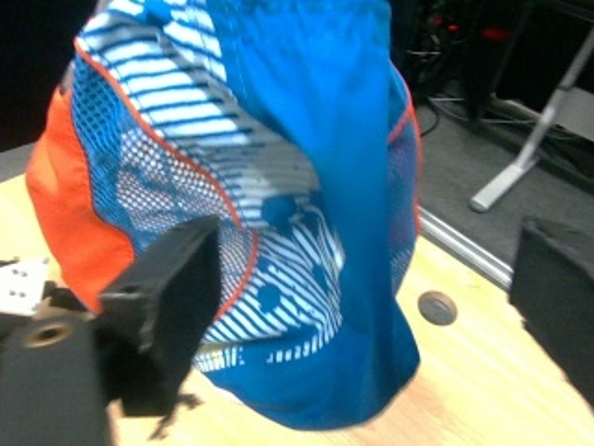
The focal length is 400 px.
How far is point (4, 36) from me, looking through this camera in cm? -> Its depth is about 129 centimeters.
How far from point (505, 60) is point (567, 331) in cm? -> Best guess: 171 centimeters.
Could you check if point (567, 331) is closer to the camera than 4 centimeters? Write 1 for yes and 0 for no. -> 0
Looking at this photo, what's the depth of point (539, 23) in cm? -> Depth: 162 centimeters.
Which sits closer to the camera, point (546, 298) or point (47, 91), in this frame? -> Looks like point (546, 298).
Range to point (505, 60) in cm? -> Point (505, 60) sits about 147 centimeters away.
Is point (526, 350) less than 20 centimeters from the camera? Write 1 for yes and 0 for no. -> 0
